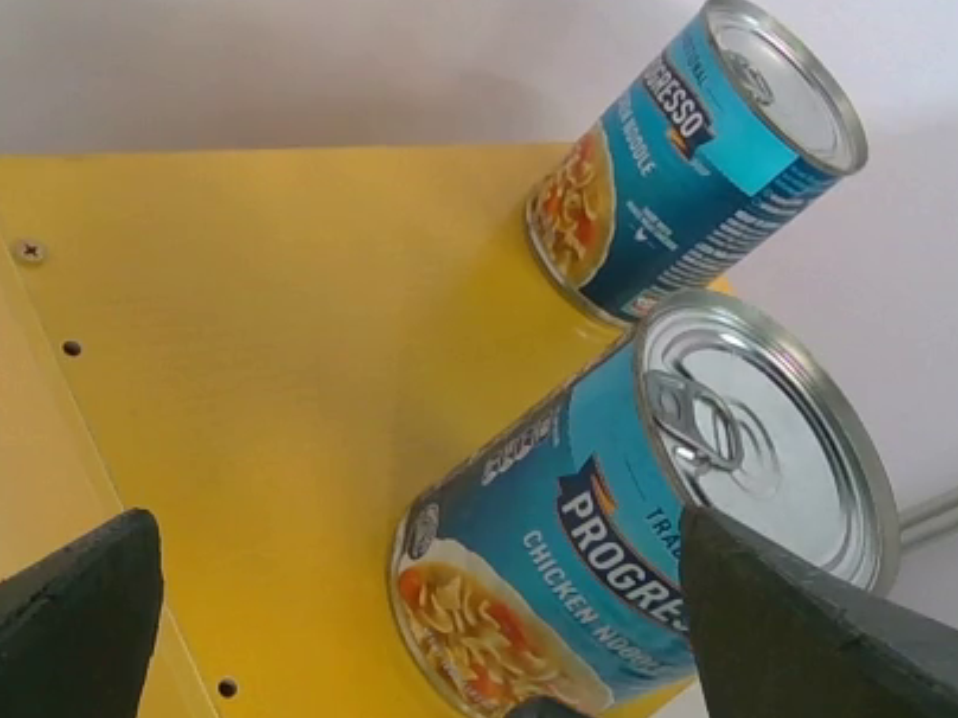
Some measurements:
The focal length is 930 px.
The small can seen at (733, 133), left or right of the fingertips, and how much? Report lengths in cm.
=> 11.0cm to the right
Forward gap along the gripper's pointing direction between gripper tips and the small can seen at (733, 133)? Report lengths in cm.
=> ~20.2cm
